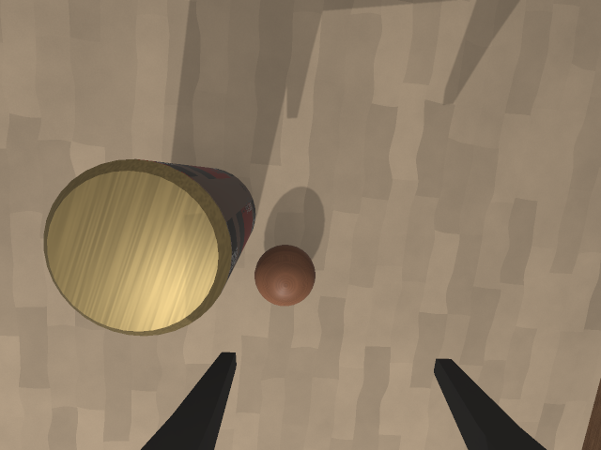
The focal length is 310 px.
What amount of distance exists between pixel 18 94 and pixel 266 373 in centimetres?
26.9

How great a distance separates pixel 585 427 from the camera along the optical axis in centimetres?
28.1

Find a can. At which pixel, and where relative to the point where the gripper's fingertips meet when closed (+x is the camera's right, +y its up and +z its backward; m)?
[146,243], offset (-0.069, 0.056, 0.034)

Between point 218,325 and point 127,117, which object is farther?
point 218,325

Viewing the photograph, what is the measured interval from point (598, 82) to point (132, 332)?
343mm

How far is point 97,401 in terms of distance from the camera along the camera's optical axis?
246mm

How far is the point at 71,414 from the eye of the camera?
24.6 centimetres

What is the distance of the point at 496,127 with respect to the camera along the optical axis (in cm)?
23.2

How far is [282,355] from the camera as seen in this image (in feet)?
0.82

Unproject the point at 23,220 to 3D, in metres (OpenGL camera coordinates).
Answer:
(-0.199, 0.003, -0.220)

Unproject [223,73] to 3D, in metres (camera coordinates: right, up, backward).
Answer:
(-0.053, 0.105, -0.213)

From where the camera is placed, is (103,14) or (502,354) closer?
(103,14)

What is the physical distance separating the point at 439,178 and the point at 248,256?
0.517 feet

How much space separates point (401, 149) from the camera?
0.23 meters

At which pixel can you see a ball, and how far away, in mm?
(285, 275), 196 mm

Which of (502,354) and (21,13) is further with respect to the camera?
(502,354)

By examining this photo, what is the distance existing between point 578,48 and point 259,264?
28.1 cm

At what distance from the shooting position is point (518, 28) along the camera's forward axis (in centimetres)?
22.1

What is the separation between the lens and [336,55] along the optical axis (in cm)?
21.6
